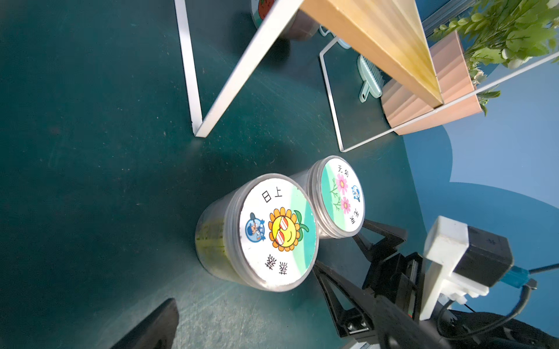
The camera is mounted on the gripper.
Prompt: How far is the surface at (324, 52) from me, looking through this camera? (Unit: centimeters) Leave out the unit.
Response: 39

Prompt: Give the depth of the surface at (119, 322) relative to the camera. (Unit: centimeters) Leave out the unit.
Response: 14

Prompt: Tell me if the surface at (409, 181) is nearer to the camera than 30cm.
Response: Nope

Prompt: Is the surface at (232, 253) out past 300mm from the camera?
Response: Nope

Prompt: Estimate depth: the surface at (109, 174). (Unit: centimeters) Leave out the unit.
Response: 15

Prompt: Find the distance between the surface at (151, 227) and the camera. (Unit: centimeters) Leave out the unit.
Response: 16

